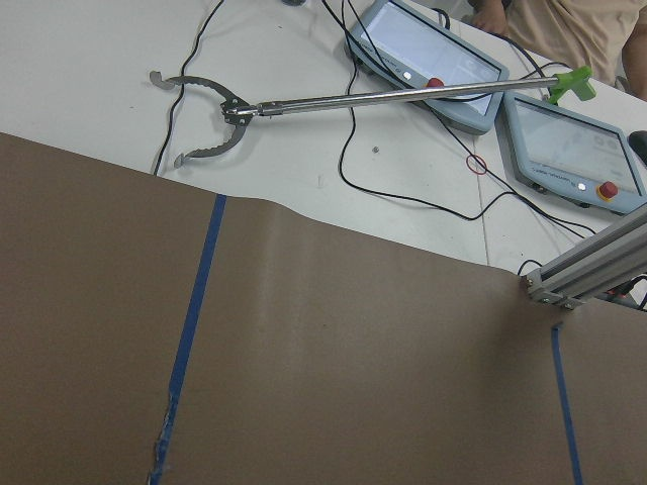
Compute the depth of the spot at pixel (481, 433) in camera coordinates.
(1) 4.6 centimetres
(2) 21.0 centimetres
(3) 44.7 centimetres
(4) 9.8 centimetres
3
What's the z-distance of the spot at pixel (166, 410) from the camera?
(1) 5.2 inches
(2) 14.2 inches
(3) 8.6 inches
2
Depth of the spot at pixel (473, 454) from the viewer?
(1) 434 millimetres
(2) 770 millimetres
1
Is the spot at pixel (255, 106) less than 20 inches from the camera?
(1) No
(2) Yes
1
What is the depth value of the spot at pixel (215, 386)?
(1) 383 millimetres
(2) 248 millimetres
1
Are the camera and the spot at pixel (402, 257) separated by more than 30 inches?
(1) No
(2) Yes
1
